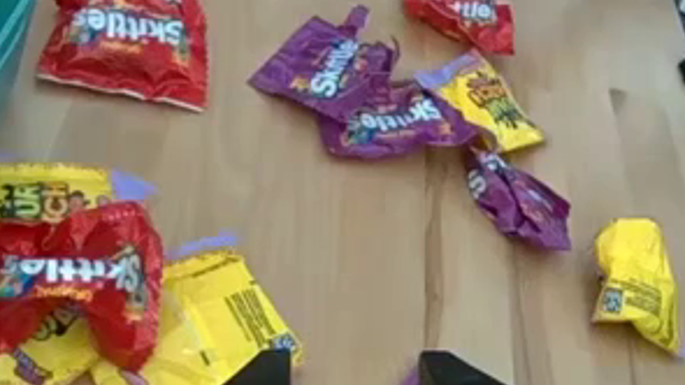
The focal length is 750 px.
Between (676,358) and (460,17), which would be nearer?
(676,358)

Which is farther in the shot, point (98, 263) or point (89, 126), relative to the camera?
point (89, 126)

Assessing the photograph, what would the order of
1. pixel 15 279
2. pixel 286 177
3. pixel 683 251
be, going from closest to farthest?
pixel 15 279
pixel 286 177
pixel 683 251

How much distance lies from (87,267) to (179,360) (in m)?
0.05

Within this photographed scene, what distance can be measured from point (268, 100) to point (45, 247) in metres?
0.17

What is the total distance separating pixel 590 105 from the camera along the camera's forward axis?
1.722 feet

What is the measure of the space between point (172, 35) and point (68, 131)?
0.07 meters

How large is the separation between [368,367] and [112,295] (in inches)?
4.76

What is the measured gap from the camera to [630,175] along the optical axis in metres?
0.49

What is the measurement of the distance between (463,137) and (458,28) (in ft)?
0.36

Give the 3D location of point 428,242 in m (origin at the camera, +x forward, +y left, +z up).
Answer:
(0.390, -0.044, -0.026)

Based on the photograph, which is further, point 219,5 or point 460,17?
point 460,17

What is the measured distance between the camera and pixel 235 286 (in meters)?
0.32

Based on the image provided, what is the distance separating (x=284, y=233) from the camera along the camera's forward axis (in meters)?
0.36

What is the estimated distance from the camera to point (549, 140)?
48.3 cm

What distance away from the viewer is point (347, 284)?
0.35m

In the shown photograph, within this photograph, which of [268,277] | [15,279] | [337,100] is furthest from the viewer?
[337,100]

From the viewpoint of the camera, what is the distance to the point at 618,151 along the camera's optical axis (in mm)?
502

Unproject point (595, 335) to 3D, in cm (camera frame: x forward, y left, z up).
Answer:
(39.4, -13.1, -7.5)

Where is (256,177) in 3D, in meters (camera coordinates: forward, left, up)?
(0.374, 0.043, 0.007)

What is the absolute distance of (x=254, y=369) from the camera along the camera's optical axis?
9.5 centimetres

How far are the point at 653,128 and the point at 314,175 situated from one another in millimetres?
273

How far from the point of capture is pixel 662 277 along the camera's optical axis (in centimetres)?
40.2
